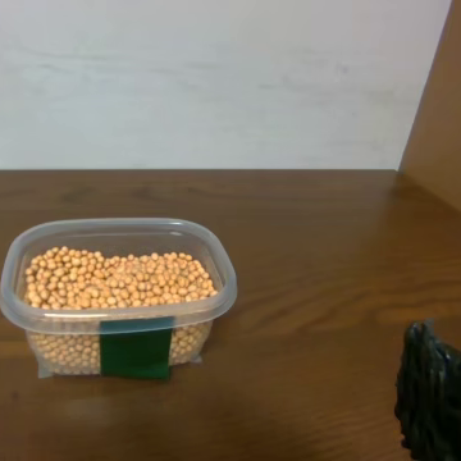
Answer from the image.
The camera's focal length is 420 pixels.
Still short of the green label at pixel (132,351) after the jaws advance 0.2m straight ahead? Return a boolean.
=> false
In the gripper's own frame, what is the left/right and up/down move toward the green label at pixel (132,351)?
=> 0.035m to the left / 0.116m down
